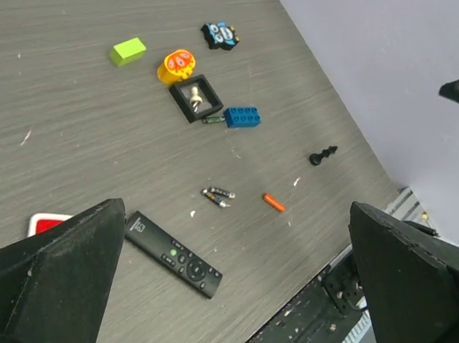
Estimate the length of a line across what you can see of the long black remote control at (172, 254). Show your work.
Real span ≈ 3.6 cm
Opposite edges: (164, 266), (181, 243)
Span in the image = √((181 - 164)² + (266 - 243)²) = 29 px
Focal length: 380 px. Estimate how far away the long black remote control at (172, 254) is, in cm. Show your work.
Depth = focal length × real span / span in the image = 380 × 3.6 / 29 = 47.2 cm
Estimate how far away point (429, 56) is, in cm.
78.1
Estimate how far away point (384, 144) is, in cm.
90.3
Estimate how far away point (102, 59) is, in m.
0.587
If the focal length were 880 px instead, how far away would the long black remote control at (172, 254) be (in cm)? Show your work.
Depth = focal length × real span / span in the image = 880 × 3.6 / 29 = 109.2 cm
